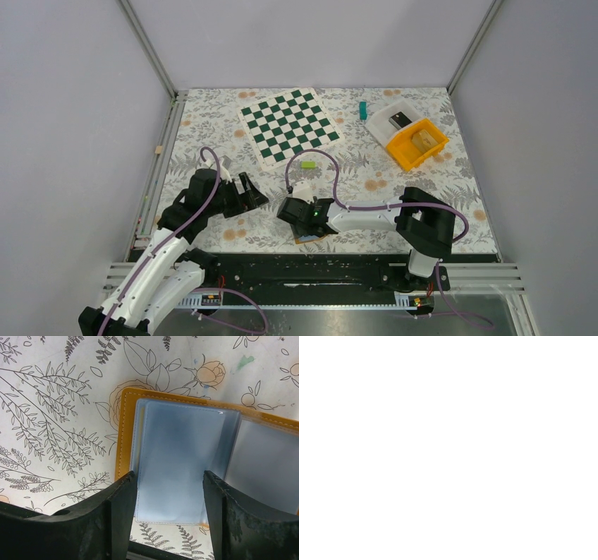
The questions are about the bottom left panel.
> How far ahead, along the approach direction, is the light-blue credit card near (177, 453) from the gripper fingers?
about 7 mm
